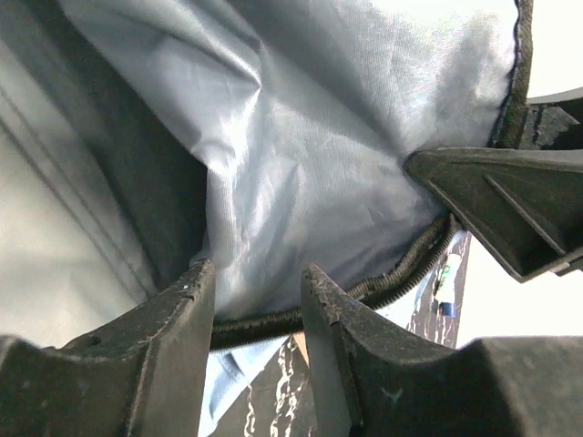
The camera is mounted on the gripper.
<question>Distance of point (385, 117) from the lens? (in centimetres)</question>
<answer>18</answer>
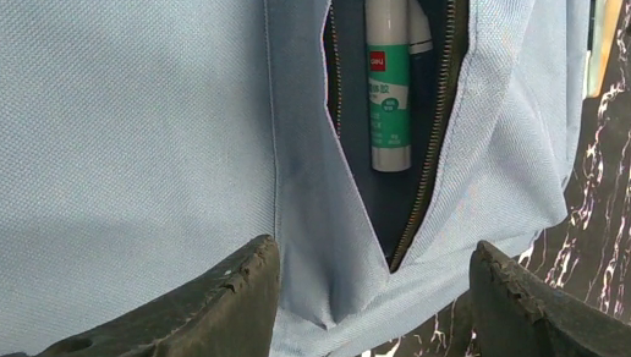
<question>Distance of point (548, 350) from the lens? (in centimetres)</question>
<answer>7</answer>
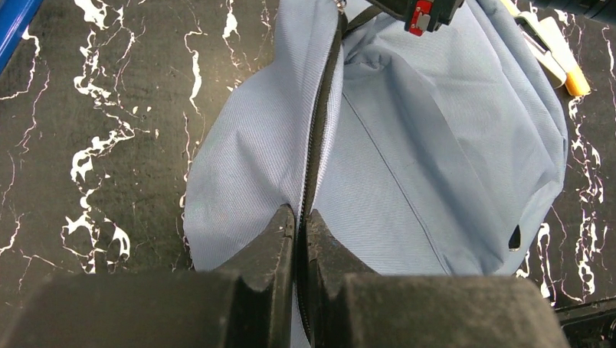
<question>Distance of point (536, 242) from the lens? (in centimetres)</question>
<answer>42</answer>
